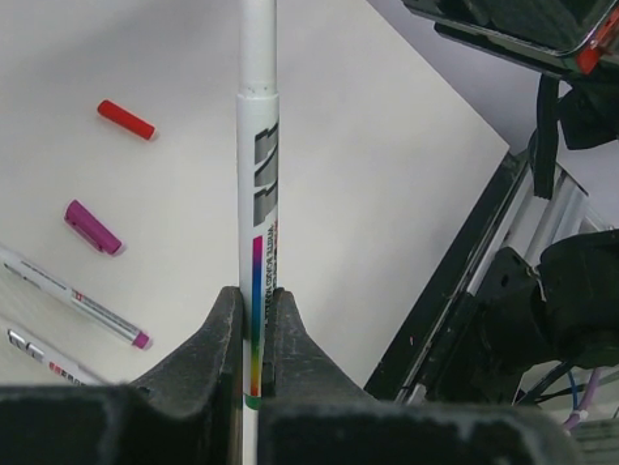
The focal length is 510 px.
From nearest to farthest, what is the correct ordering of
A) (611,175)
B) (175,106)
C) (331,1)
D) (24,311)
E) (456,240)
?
(24,311) < (175,106) < (456,240) < (331,1) < (611,175)

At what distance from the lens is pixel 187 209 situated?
37.3 cm

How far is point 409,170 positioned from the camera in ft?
1.699

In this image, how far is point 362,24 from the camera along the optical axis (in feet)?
1.920

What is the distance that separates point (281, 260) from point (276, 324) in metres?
0.283

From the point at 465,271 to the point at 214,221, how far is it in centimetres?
25.4

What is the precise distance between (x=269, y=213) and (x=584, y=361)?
1.095 ft

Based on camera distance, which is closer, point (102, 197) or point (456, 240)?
point (102, 197)

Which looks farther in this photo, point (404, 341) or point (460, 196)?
point (460, 196)

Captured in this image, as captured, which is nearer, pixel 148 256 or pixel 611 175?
pixel 148 256

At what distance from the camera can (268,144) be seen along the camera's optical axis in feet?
0.385

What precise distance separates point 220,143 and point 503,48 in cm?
30.1

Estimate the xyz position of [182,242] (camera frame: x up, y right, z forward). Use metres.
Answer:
(-0.007, -0.091, 0.360)

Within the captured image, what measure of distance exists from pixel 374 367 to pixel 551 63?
1.005 feet

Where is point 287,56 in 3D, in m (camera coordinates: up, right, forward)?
(0.171, -0.021, 0.500)

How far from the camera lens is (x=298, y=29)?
52.6 centimetres

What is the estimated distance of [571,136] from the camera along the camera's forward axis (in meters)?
0.240

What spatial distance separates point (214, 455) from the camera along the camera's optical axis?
0.054 meters

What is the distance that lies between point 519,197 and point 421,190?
0.148 metres

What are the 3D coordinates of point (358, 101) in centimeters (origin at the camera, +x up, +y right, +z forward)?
(13.3, 4.9, 52.4)

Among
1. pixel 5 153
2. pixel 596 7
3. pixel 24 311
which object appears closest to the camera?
pixel 596 7

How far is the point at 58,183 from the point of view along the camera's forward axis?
1.093 ft

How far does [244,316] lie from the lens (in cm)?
11.8
